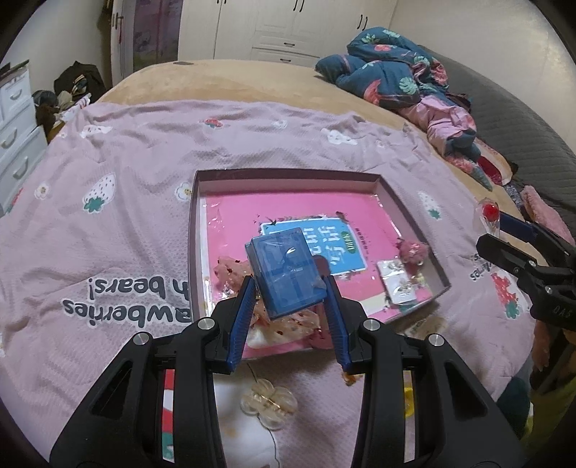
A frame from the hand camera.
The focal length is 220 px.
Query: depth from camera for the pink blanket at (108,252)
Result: 19.1 centimeters.
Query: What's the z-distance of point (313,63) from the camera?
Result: 203.8 centimeters.
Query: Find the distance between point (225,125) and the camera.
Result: 40.6 centimeters.
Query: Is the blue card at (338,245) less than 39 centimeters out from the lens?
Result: Yes.
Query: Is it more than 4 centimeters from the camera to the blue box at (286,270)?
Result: Yes.
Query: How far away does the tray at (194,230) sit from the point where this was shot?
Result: 22.5 centimeters.
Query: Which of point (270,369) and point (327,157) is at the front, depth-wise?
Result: Point (270,369).
